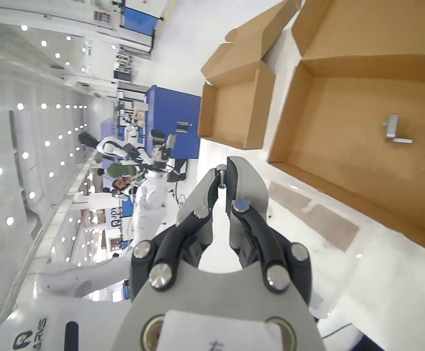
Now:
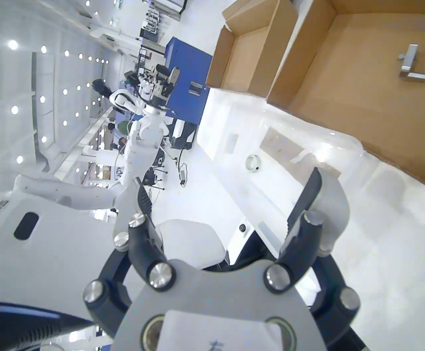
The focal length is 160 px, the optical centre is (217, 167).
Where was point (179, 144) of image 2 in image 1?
[173, 177]
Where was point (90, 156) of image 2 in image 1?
[81, 203]
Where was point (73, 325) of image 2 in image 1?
out of view
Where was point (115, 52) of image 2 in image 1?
[92, 96]
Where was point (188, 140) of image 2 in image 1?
[181, 171]
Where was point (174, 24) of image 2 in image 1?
[146, 63]
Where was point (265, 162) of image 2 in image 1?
[276, 209]
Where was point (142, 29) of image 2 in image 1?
[115, 71]
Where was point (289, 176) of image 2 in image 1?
[303, 225]
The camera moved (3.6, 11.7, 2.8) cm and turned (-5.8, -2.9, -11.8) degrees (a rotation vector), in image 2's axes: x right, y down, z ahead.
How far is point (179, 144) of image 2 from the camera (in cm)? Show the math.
Same point in image 1: (173, 177)
Lens distortion: small
Without the rotation = (173, 177) rotated by (5.8, 2.9, 11.8) degrees = (182, 153)
Shift in y = 153 - 144 = 9 px, too small to triangulate
Depth ≈ 244.0 cm
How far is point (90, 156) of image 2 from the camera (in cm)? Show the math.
Same point in image 1: (81, 203)
Lens distortion: too large to triangulate
Depth ≈ 471.4 cm
